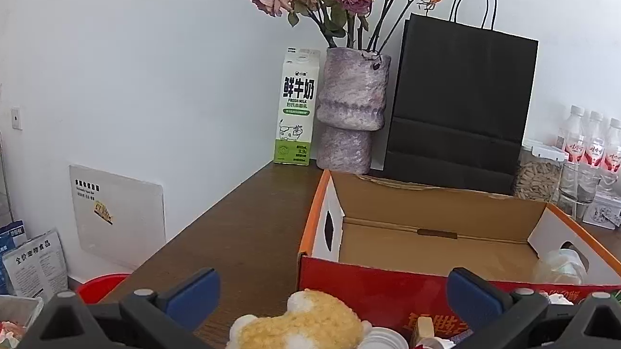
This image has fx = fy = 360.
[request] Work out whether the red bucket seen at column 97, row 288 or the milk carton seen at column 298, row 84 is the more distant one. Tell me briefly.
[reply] I'd go with the red bucket.
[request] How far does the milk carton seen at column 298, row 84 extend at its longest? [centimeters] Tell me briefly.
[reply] I'd guess 23.2 cm.
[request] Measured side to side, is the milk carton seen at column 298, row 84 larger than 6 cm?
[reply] yes
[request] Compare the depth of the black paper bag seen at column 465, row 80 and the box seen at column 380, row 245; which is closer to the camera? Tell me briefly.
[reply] The box is closest.
